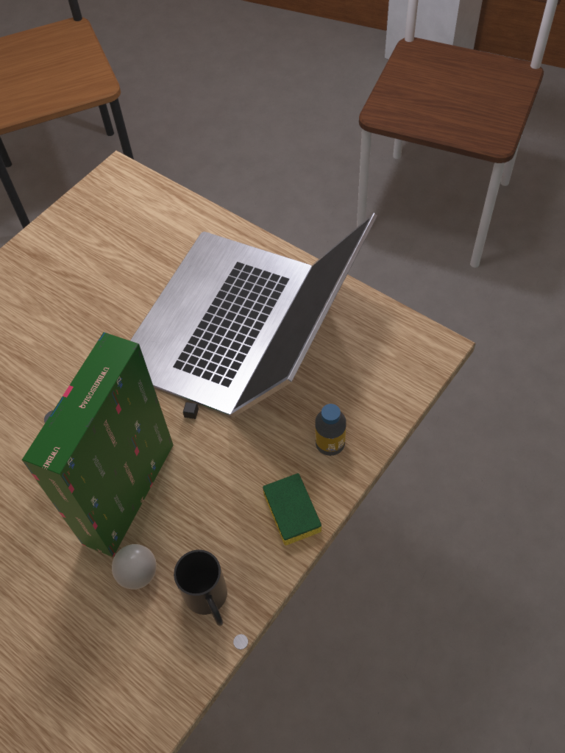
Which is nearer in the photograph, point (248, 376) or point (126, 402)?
point (126, 402)

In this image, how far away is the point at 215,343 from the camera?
145.1cm

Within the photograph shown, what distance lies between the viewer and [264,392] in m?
1.255

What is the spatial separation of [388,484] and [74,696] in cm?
115.8

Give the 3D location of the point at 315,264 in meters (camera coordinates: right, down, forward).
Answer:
(0.062, -0.212, 1.513)

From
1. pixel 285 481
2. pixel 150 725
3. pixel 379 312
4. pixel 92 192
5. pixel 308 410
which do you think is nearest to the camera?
pixel 150 725

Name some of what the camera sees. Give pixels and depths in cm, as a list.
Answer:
- sponge (292, 509): 125.4 cm
- block (190, 410): 136.7 cm

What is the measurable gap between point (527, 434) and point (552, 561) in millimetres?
360

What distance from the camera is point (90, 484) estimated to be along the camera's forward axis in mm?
1092

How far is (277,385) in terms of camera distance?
1.211 metres

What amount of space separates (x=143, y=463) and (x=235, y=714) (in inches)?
34.73

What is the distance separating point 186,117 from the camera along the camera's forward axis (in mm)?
2949

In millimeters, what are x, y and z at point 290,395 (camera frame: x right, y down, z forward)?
(15, 33, 1399)

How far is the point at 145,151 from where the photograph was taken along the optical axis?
2861 mm

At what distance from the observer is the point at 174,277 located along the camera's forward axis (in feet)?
5.040

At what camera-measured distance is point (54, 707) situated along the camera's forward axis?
114.0 cm

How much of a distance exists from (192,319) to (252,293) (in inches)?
4.92

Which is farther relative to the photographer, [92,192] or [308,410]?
[92,192]
